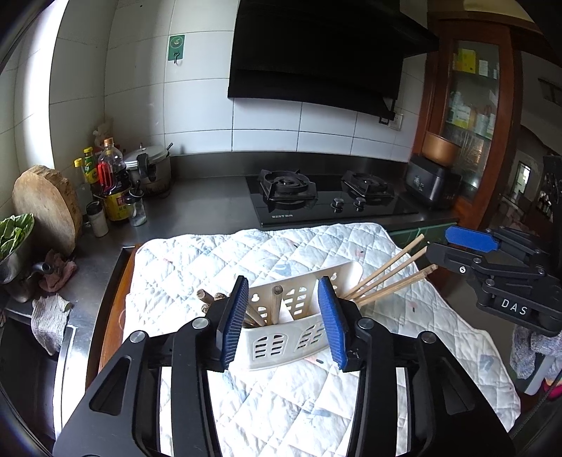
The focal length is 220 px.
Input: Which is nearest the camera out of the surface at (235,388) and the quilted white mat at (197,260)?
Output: the surface at (235,388)
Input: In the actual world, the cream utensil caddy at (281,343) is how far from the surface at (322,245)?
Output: about 35.5 cm
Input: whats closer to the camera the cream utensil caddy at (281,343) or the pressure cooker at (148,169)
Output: the cream utensil caddy
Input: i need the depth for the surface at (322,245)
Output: about 57.5 cm
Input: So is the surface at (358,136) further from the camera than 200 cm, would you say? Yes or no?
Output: no
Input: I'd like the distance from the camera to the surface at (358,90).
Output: about 88.5 cm
